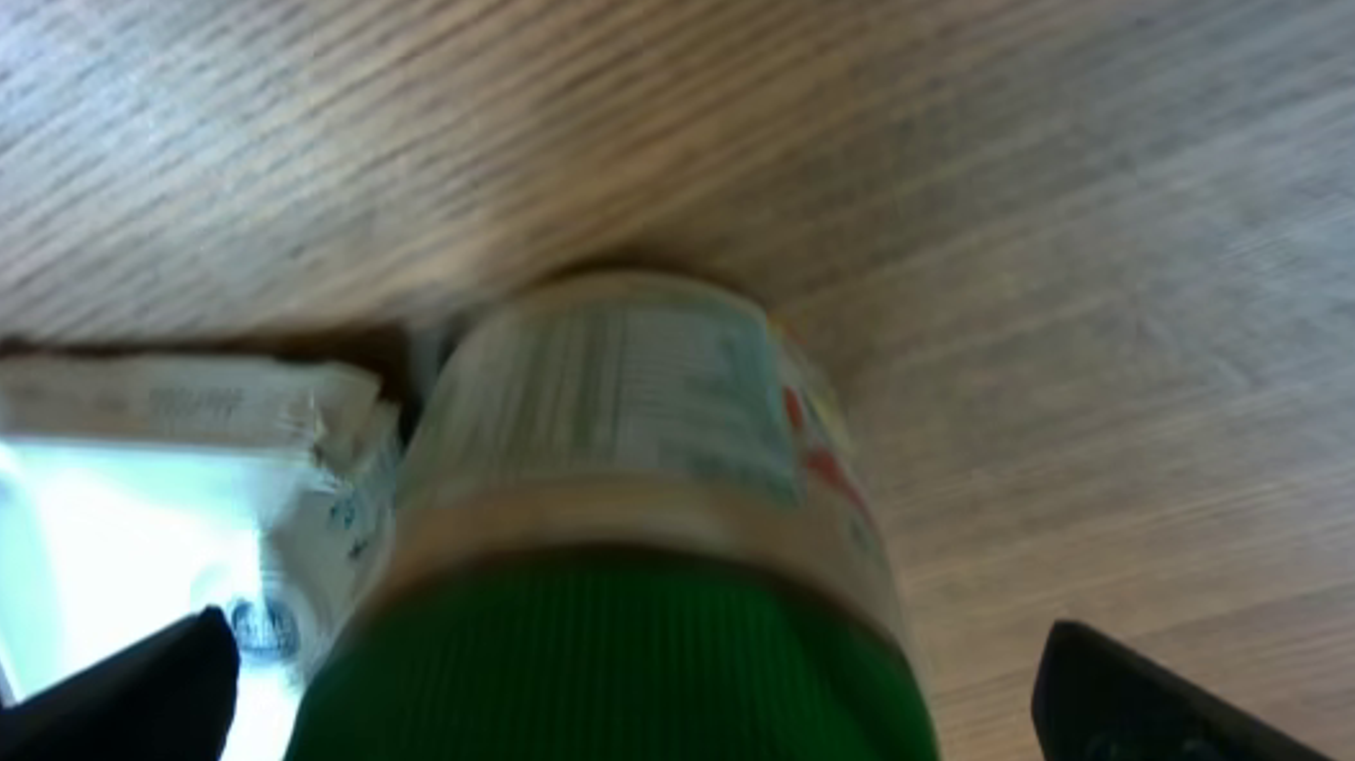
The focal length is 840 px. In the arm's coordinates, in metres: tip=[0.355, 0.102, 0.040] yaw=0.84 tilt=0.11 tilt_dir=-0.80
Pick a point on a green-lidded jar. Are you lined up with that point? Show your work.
Green-lidded jar: at (623, 654)
Where the gripper would land: (638, 406)
Error right in the image ≈ -0.001 m
Error up in the image ≈ 0.025 m (measured parallel to the ground, though from here the point appears below the landing spot)
Image right, in the arm's axes = (cos(yaw), sin(yaw)) = (cos(0.84), sin(0.84)) = (0.667, 0.745)
Image up, in the arm's axes = (-sin(yaw), cos(yaw)) = (-0.745, 0.667)
Move = error right × image right + error up × image up = -0.001 × (0.667, 0.745) + 0.025 × (-0.745, 0.667) = (-0.019, 0.016) m
Goal = tip + move = (0.355, 0.102) + (-0.019, 0.016) = (0.336, 0.118) m
Distance to move = √((-0.019)² + 0.016²) = 0.025 m
Lined up (within 0.02 m)? 0.025 ≥ 0.02, so no
